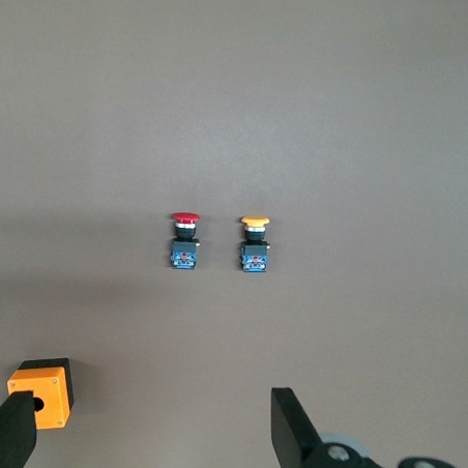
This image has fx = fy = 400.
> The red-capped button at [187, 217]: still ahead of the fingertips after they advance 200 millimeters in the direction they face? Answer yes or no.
yes
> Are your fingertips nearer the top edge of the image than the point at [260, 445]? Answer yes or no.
Yes.
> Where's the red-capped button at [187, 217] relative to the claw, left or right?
Right, that's it.
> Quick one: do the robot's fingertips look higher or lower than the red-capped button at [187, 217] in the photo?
In the photo, the robot's fingertips appear lower than the red-capped button at [187, 217].
